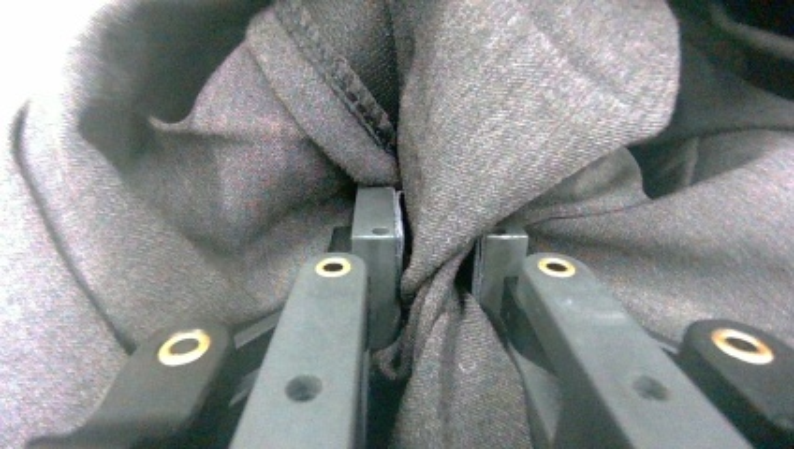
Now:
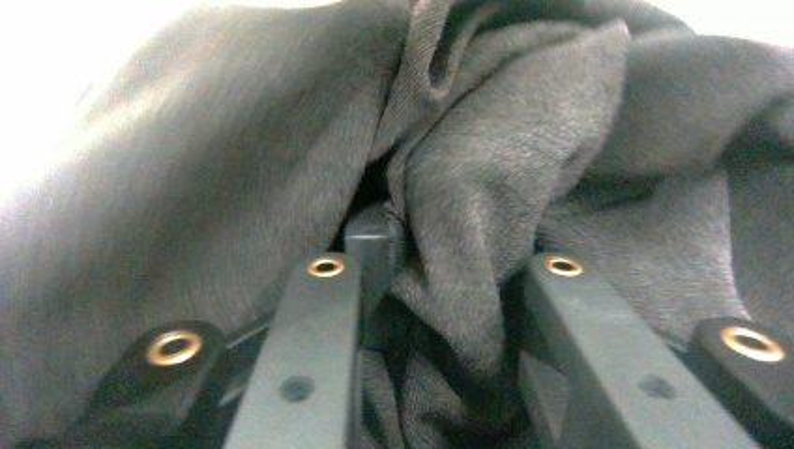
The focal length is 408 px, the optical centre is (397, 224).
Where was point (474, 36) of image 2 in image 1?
out of view
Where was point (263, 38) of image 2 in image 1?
out of view
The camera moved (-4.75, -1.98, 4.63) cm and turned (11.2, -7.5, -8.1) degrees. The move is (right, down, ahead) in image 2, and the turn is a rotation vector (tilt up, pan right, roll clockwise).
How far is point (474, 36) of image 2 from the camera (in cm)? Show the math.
In image 1: out of view, so can't triangulate
Estimated depth ≈ 8.7 cm
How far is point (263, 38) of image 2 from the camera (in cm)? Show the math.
In image 1: out of view, so can't triangulate
Estimated depth ≈ 8.6 cm
